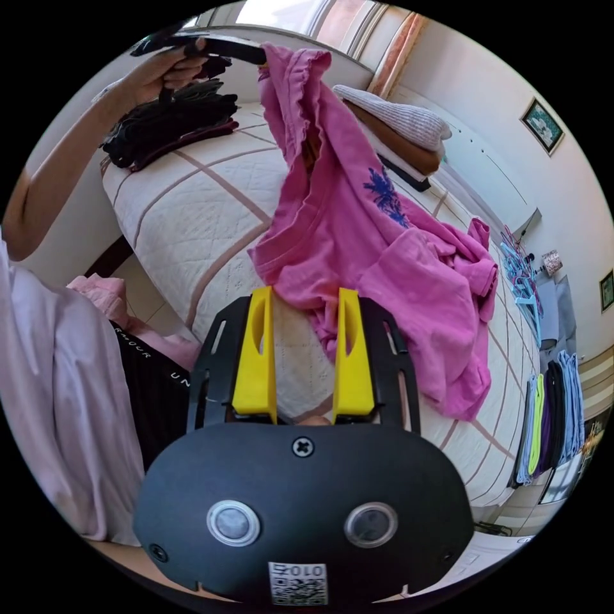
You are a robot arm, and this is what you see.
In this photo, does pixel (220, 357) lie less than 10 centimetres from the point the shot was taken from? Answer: yep
